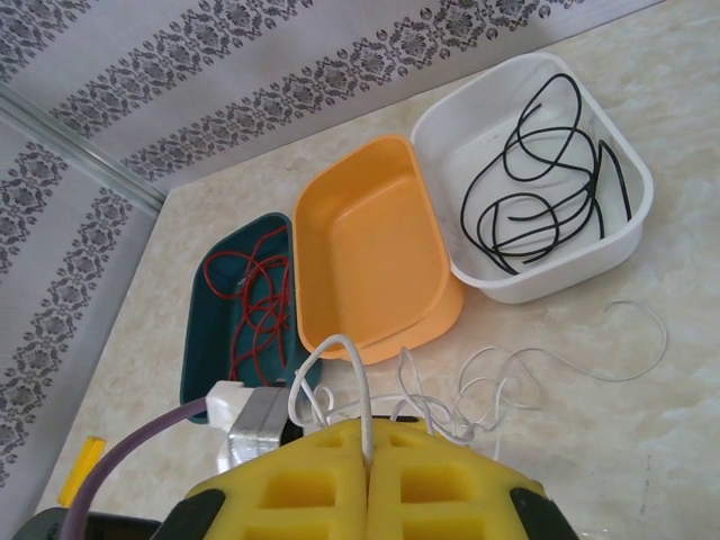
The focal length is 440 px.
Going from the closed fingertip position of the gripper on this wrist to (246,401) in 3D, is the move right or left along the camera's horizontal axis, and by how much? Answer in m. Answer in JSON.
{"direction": "left", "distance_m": 0.055}

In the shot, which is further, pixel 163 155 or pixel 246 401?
pixel 163 155

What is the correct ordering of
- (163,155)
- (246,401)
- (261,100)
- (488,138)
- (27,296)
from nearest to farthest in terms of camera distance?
1. (246,401)
2. (488,138)
3. (261,100)
4. (27,296)
5. (163,155)

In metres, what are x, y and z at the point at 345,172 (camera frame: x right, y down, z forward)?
(-0.017, -0.122, 0.529)

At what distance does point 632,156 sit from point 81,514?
0.405 meters

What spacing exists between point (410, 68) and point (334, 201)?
0.206 metres

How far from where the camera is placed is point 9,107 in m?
0.713

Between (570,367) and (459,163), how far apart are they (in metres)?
0.258

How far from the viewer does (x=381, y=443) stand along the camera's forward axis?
7.9cm

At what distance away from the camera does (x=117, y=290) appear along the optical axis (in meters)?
0.846

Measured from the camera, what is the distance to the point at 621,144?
1.103 ft

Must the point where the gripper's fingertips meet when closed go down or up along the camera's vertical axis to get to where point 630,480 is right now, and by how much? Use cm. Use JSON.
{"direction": "down", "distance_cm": 10.3}

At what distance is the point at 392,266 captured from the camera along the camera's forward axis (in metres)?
0.486

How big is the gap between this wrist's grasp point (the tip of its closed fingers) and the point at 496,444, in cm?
29.5

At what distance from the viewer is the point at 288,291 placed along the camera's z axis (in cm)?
55.9

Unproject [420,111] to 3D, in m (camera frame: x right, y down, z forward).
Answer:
(0.080, -0.217, 0.589)

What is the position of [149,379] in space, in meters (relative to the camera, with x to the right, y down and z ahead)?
(-0.310, 0.154, 0.645)

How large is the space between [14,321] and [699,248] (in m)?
0.896

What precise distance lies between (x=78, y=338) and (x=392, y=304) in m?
0.622

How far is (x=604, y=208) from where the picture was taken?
1.260ft

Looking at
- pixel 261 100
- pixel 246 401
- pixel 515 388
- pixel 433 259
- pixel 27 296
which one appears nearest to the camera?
pixel 246 401

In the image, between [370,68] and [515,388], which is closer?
[515,388]

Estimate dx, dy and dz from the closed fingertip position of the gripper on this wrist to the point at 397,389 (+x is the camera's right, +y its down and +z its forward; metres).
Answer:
(0.035, 0.074, 0.326)

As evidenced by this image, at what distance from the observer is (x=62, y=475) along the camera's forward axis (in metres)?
0.652

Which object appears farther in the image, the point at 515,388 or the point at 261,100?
the point at 261,100

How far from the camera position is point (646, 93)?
419 millimetres

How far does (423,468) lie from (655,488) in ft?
0.989
